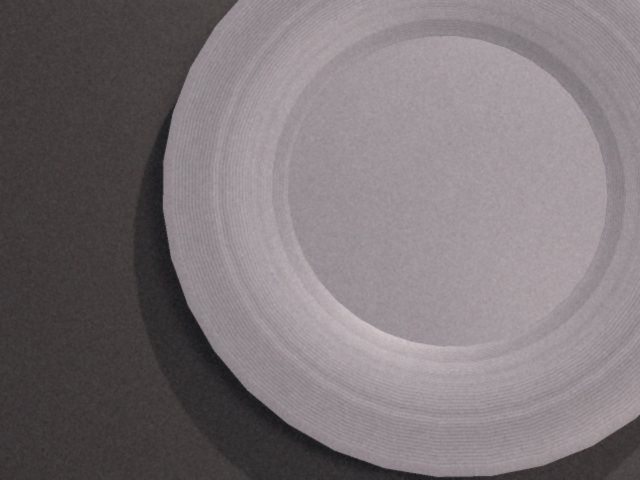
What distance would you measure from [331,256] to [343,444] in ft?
0.211

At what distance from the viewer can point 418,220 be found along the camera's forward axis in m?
0.314

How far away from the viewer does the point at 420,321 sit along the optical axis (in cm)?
30.8

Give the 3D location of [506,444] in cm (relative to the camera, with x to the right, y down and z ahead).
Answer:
(6.1, 6.6, 29.1)

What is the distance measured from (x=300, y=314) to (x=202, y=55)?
9.7 centimetres

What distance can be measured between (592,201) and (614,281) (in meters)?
0.029

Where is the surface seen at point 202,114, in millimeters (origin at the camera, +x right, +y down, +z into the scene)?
(-41, -44, 311)

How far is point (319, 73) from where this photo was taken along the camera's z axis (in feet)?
1.054

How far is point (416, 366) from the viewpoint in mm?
302

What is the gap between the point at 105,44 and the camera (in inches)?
12.99

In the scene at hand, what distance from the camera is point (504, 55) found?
1.064ft

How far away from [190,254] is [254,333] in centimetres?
3.4

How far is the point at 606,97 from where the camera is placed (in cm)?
31.7

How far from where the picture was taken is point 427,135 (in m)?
0.319

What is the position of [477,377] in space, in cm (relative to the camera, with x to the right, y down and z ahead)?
(5.3, 4.6, 30.0)

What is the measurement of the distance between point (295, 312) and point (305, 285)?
1.1 cm

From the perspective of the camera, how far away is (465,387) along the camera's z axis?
0.298m

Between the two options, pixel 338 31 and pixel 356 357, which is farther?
pixel 338 31

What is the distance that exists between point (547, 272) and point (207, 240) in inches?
4.63
